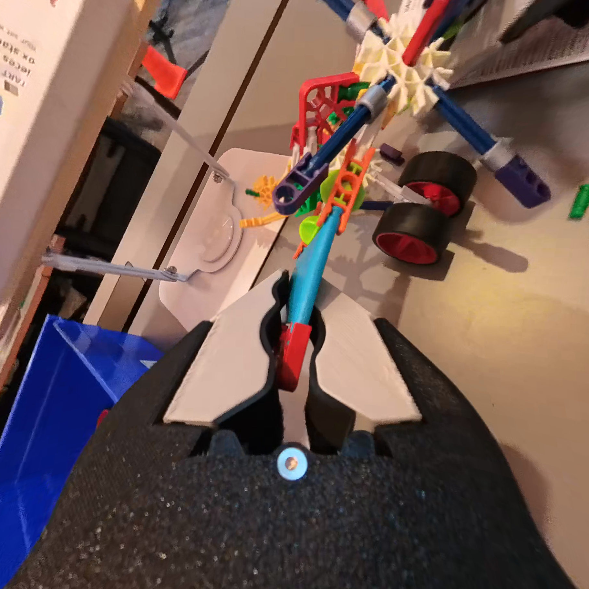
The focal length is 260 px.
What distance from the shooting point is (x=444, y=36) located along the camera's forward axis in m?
0.130

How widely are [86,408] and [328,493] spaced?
426 millimetres

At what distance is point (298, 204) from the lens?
99 mm

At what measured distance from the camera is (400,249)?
0.169 meters

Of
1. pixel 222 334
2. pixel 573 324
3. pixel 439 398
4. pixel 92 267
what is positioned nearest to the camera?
pixel 439 398

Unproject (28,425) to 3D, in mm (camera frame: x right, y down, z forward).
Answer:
(-312, 154, 308)

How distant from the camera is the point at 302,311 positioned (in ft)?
0.303

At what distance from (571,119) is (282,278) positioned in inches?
7.63

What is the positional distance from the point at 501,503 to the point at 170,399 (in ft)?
0.246

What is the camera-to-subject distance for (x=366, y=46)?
105 millimetres

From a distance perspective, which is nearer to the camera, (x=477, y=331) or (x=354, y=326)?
(x=354, y=326)

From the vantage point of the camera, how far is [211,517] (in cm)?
4.4

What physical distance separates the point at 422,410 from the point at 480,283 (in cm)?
13.0

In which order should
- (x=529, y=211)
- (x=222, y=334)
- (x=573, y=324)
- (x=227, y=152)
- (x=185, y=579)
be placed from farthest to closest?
(x=227, y=152), (x=529, y=211), (x=573, y=324), (x=222, y=334), (x=185, y=579)

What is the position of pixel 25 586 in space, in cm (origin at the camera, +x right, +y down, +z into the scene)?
(-4.2, 4.5, 4.0)

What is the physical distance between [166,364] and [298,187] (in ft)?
0.254

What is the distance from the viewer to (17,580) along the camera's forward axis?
0.041m

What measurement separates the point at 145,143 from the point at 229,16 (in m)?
0.956

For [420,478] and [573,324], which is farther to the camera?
[573,324]

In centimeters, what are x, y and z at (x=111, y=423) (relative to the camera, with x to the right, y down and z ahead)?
(-4.4, 3.1, 6.2)

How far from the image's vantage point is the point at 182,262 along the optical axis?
1.136ft

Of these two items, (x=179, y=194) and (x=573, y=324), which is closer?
(x=573, y=324)

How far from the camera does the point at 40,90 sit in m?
0.141
